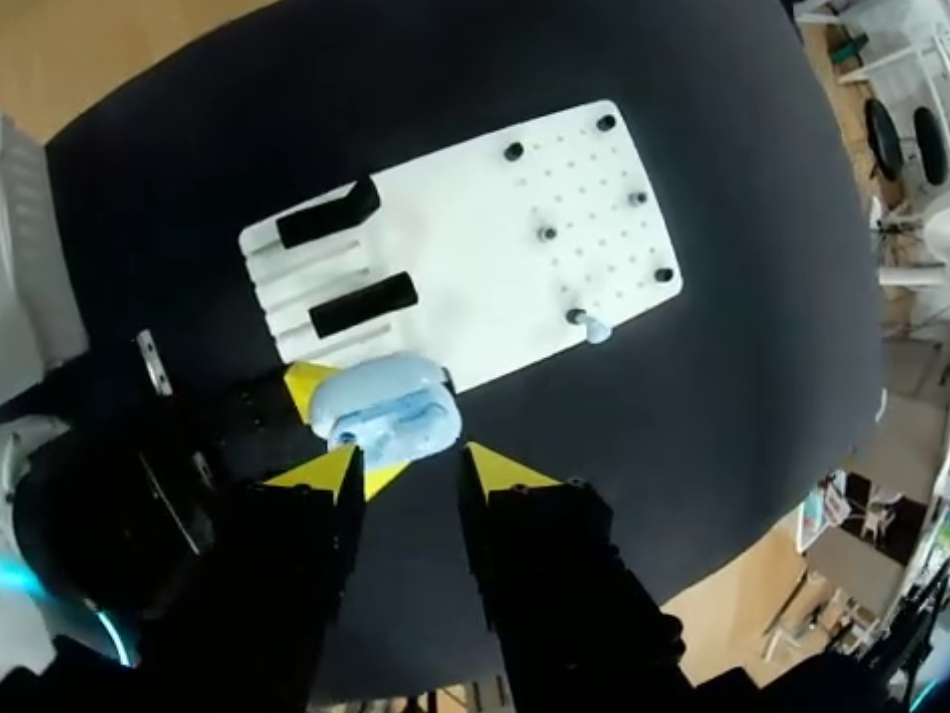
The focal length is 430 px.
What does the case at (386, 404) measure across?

5.0 centimeters.

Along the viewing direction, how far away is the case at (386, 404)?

14.4 centimeters.

